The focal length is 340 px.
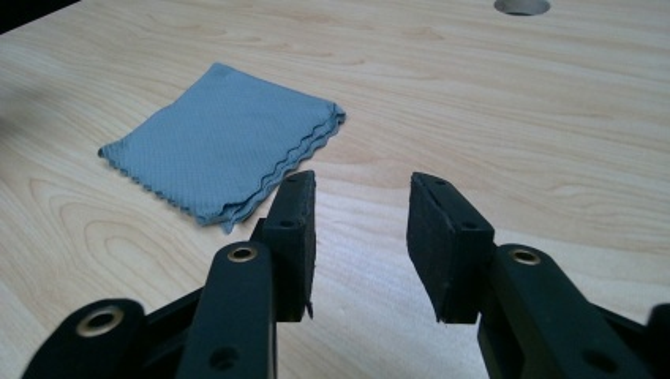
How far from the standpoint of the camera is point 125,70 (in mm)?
331

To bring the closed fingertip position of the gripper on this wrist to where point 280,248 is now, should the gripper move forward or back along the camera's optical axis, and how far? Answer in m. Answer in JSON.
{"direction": "back", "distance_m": 0.036}

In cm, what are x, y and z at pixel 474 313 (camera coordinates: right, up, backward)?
(3.3, -2.8, -7.9)

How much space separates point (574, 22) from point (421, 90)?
0.544 ft

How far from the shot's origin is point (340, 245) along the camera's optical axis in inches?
6.96

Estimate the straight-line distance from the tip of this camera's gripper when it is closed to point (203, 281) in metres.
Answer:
0.103

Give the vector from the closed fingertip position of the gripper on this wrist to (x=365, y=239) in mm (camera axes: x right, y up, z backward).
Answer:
(8, -17, -65)

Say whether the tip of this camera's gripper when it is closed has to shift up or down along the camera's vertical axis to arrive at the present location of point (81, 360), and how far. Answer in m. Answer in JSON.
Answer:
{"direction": "down", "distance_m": 0.017}

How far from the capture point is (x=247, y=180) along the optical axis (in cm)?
20.6

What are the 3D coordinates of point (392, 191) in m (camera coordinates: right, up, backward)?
(0.034, -0.001, -0.195)

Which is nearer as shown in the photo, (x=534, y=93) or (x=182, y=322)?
(x=182, y=322)

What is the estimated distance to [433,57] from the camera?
0.926 ft

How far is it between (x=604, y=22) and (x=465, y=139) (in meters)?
0.199

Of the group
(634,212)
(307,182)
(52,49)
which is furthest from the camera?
(52,49)

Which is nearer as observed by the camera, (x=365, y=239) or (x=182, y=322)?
(x=182, y=322)

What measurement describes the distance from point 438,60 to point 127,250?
26.0cm

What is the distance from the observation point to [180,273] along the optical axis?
176mm

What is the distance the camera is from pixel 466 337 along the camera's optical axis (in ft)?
0.464

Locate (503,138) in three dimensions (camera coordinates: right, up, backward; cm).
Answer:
(10.6, 3.3, -21.3)

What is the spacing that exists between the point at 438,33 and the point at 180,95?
0.233 metres

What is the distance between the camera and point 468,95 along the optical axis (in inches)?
9.66

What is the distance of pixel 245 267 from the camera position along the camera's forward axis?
0.224ft

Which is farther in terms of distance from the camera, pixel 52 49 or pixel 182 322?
pixel 52 49

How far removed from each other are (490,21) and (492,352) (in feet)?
1.081

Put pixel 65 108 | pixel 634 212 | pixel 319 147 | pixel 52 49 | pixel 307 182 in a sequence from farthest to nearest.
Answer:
pixel 52 49 → pixel 65 108 → pixel 319 147 → pixel 634 212 → pixel 307 182

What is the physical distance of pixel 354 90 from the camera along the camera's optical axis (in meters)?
0.264
